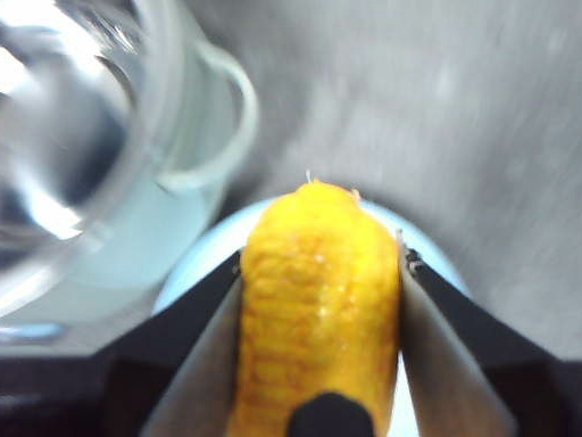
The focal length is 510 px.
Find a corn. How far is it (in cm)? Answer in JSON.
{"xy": [319, 326], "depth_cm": 9.8}
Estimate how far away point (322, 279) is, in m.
0.10
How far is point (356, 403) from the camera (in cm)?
8.2
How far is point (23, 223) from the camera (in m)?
0.31
